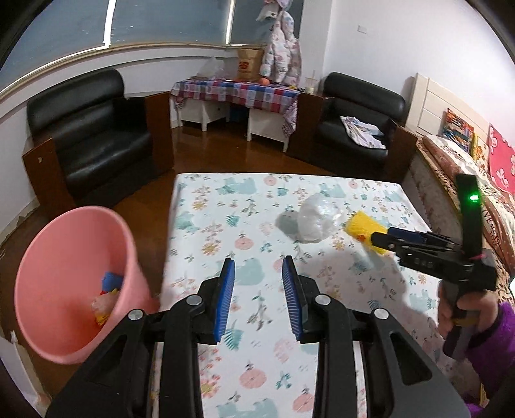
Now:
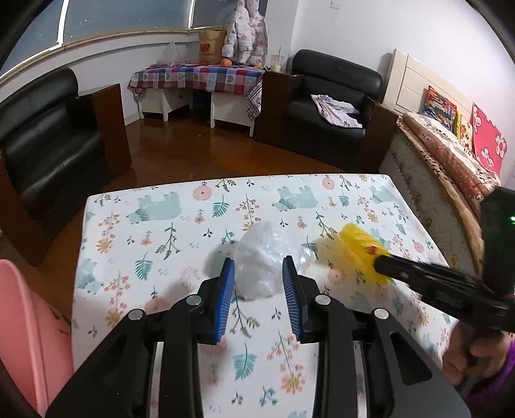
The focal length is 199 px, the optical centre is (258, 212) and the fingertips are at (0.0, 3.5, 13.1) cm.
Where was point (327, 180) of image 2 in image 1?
[352, 182]
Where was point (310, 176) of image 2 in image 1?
[340, 178]
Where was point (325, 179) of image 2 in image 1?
[351, 181]
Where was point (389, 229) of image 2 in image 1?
[396, 219]
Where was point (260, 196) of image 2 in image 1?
[307, 187]
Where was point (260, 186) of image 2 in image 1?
[307, 181]
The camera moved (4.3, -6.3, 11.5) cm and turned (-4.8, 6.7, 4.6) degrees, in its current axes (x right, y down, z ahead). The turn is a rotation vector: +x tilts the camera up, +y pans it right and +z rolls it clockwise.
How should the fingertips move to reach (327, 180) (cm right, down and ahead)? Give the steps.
Match in image 1: (352, 182)
Lens distortion: too large to triangulate
Depth ≈ 29.3 cm
Right of the camera ≈ 10.7 cm
Down from the camera ≈ -4.9 cm
Offset = (right, down, depth) - fingertips = (10.7, -4.9, 29.3) - (0.0, 3.5, 13.1) = (10.7, -8.4, 16.2) cm
If I closed now, would that point be between the fingertips? no
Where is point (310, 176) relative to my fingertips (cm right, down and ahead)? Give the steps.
Match in image 1: (340, 178)
Lens distortion: too large to triangulate
Depth ≈ 29.2 cm
Right of the camera ≈ 7.9 cm
Down from the camera ≈ -5.5 cm
Offset = (right, down, depth) - fingertips = (7.9, -5.5, 29.2) - (0.0, 3.5, 13.1) = (7.9, -9.0, 16.1) cm
If I closed now, would that point be between the fingertips? no
